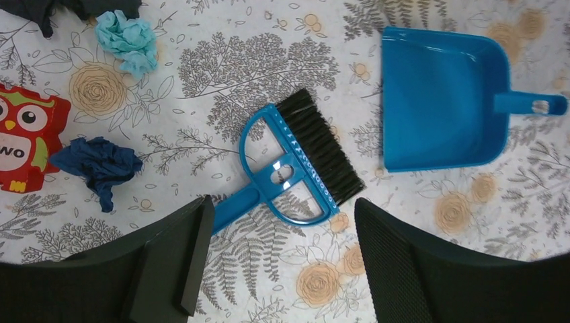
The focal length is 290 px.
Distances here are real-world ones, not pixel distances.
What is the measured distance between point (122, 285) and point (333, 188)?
19.8 cm

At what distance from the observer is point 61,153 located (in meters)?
0.196

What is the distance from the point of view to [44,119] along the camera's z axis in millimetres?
194

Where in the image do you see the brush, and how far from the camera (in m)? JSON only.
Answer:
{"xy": [296, 167], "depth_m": 0.242}

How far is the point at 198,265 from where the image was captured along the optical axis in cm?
12.4

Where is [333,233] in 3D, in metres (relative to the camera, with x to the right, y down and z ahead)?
(0.042, 0.061, 0.256)

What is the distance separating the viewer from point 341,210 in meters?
0.257

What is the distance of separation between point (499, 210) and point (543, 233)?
0.204 ft

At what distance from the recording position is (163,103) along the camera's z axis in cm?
22.6

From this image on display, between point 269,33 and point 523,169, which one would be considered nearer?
point 269,33

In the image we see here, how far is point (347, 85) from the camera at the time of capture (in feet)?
0.834

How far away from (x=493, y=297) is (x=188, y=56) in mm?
237

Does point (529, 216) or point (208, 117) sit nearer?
point (208, 117)

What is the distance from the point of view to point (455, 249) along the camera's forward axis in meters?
0.079

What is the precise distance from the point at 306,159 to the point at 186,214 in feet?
0.462

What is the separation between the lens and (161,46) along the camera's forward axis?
224 millimetres

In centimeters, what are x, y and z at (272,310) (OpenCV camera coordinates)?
(-1.2, 12.6, 24.8)

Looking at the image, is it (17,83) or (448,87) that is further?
(448,87)
